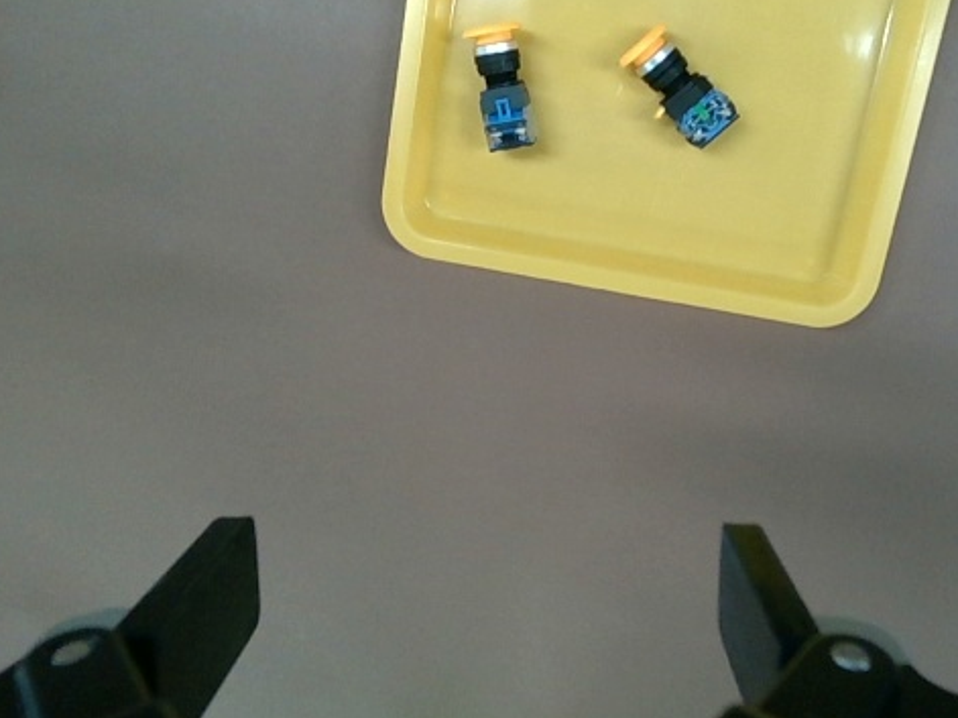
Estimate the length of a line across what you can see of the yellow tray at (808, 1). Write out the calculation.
Actual span ≈ 33.2 cm
Edge pixels: (402, 41), (916, 127)
Span in the image = √((916 − 402)² + (127 − 41)²) = 521 px
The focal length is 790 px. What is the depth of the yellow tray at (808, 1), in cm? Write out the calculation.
Distance from the camera = focal length × actual span / span in the image = 790 × 33.2 / 521 = 50.3 cm
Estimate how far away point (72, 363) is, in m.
0.600
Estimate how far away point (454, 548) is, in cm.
60.2
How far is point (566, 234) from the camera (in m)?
0.553
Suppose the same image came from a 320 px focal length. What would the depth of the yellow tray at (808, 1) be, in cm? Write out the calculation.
Distance from the camera = focal length × actual span / span in the image = 320 × 33.2 / 521 = 20.4 cm
